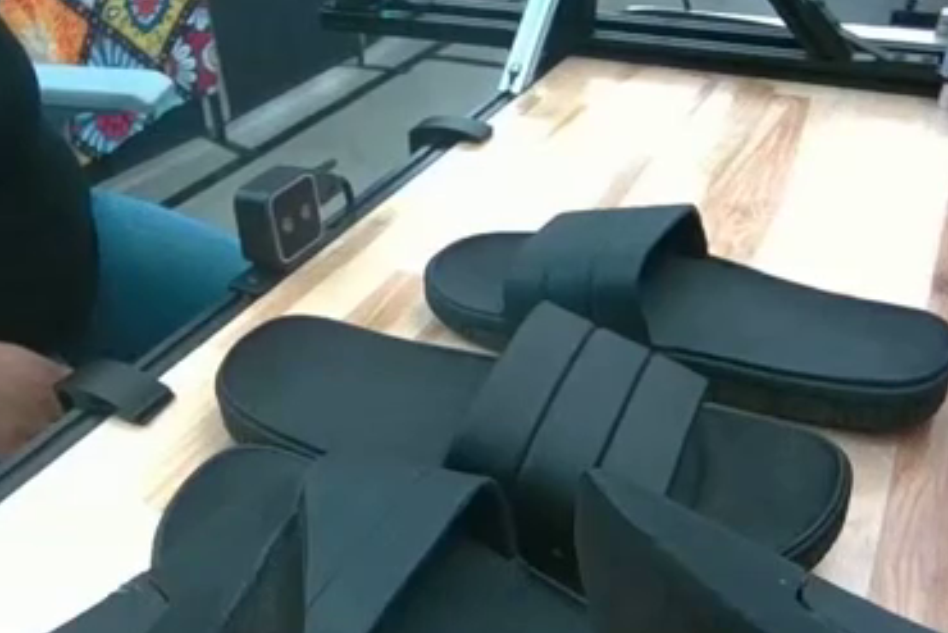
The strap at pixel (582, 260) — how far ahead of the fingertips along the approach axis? 276 mm.
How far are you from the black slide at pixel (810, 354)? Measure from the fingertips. 307 mm.
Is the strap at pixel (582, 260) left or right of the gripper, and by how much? 86 mm right.
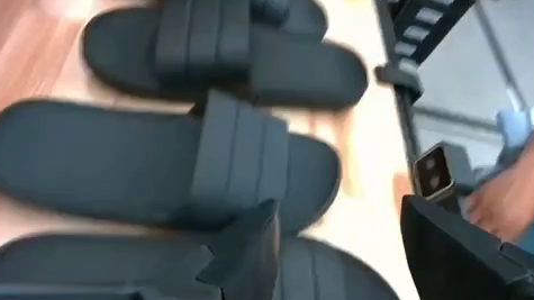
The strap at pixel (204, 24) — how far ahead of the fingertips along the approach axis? 221 mm.
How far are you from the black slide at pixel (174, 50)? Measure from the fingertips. 236 mm.
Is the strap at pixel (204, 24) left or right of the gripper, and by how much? 99 mm left.
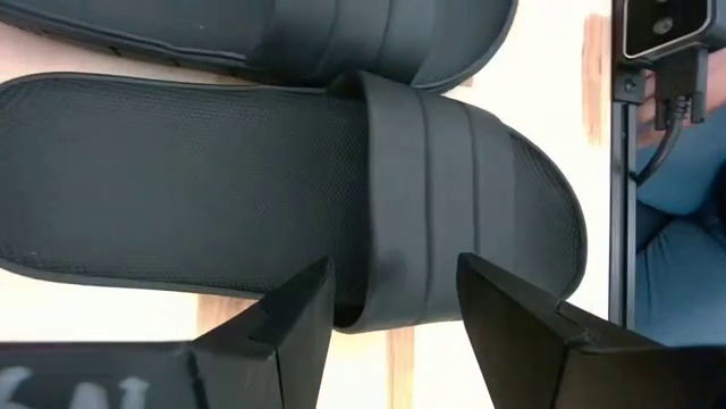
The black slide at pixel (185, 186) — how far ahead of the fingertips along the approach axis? 43 mm.
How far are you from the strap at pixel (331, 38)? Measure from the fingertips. 92 mm.
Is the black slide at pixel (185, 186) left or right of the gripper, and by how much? 82 mm left.
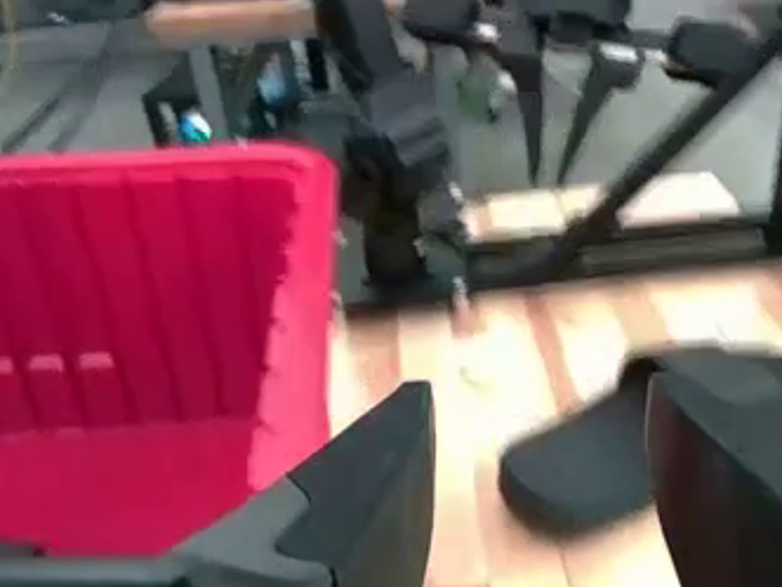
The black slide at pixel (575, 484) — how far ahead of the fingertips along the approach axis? 293 mm.
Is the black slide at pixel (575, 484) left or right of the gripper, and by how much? 47 mm right.
